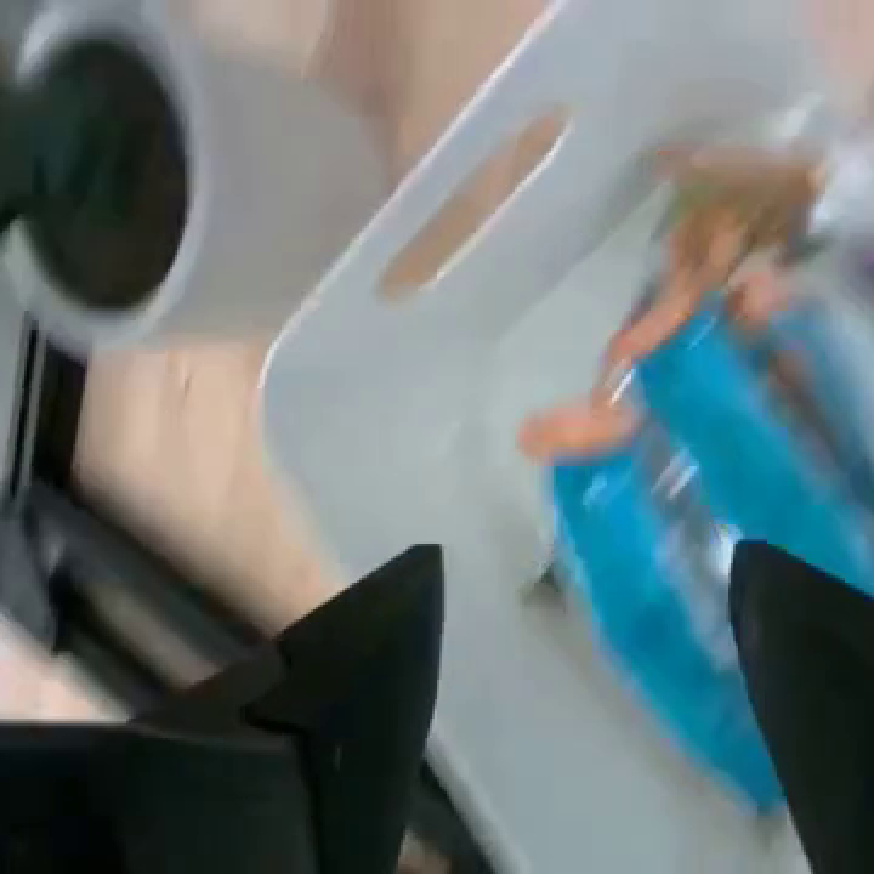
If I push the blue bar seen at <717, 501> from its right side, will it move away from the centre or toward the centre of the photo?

Toward the centre.

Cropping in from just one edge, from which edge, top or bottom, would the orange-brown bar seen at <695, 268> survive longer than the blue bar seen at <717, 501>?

Bottom.

